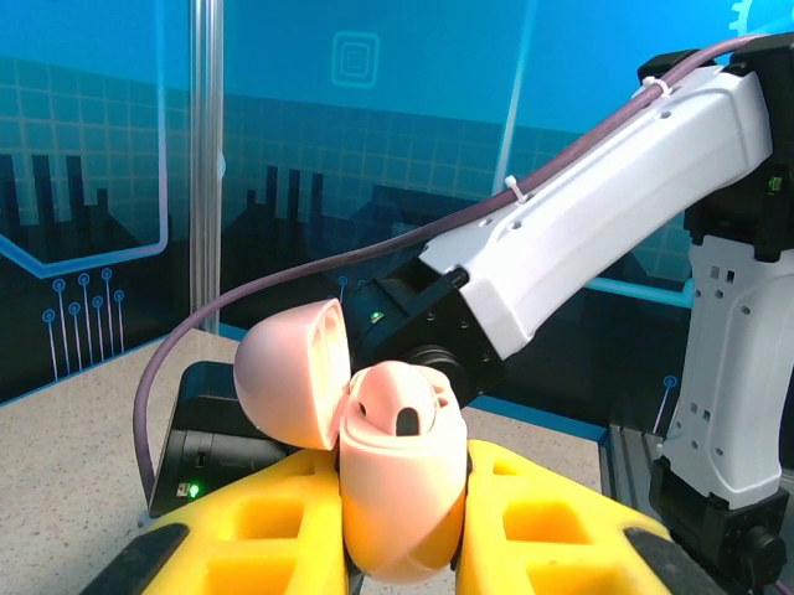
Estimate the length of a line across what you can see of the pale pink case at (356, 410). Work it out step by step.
True size: about 4.5 cm
Endpoints: (285, 311), (455, 546)
Size in the image = sqrt((455 - 285)^2 + (546 - 311)^2) = 290 px
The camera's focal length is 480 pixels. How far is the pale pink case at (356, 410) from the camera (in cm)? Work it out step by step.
Distance = focal length * true size / size in the image = 480 * 4.5 / 290 = 7.4 cm
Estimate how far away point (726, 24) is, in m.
0.56
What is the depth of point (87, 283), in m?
0.69
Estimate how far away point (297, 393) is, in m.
0.07
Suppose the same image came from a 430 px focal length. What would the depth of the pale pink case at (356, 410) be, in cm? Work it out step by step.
Distance = focal length * true size / size in the image = 430 * 4.5 / 290 = 6.7 cm
